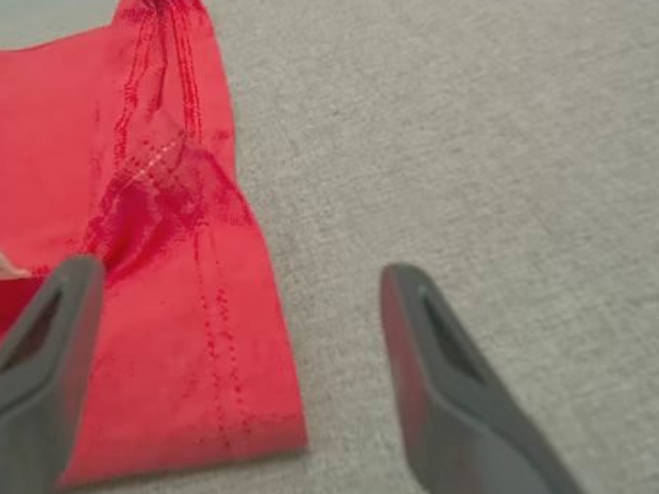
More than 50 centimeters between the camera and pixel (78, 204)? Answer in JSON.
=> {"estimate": false}
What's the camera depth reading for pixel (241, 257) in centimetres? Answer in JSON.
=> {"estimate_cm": 16.9}
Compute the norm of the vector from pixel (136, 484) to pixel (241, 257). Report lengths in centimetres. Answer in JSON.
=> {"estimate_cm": 5.6}
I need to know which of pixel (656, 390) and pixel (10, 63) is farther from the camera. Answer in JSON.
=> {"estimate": "pixel (10, 63)"}
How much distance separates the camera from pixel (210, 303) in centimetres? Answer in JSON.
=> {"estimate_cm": 16.1}
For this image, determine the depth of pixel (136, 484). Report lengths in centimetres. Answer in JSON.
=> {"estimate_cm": 15.4}
